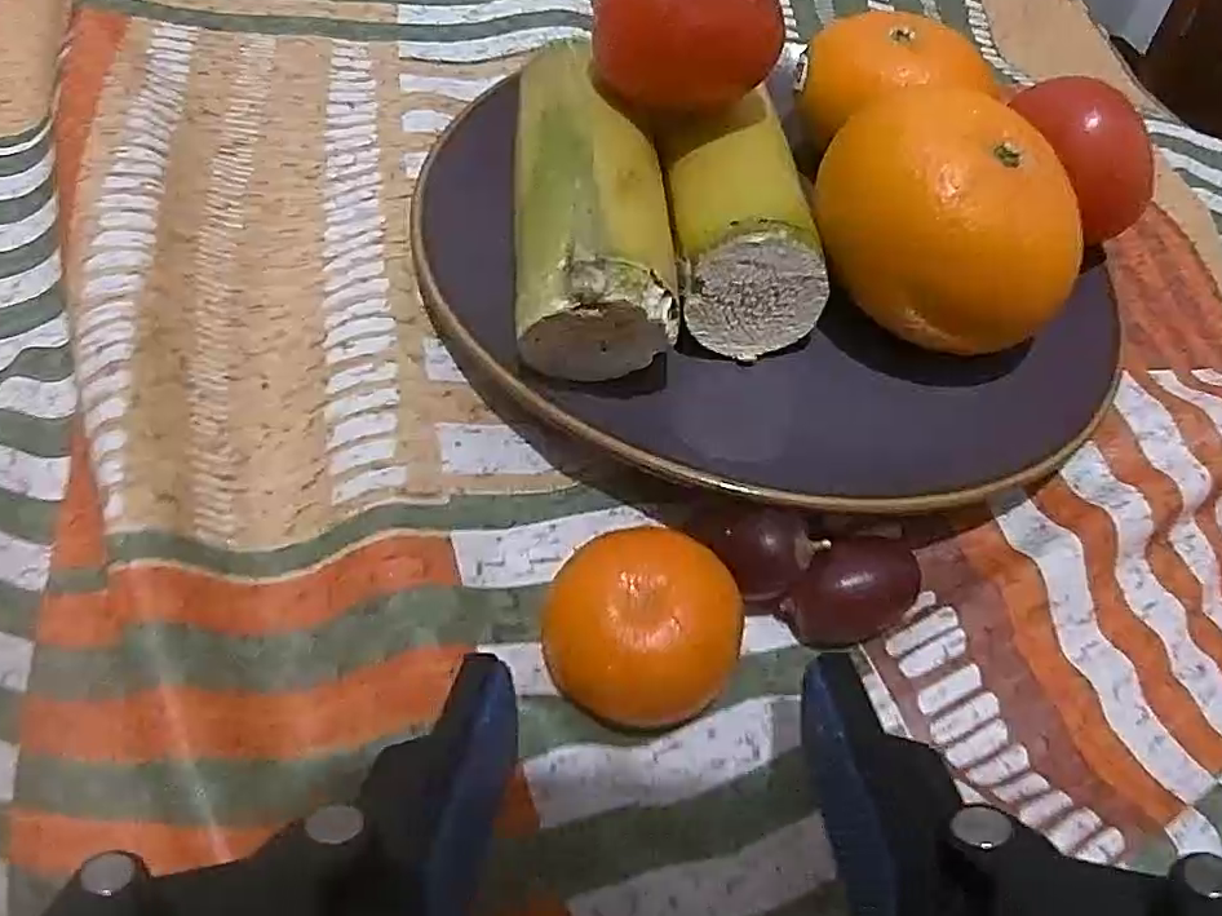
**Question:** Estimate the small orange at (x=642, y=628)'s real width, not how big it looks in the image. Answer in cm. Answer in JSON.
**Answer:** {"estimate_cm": 3.3}

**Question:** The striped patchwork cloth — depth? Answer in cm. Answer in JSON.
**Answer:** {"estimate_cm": 14.6}

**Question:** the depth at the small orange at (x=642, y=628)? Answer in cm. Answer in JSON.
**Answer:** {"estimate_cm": 12.5}

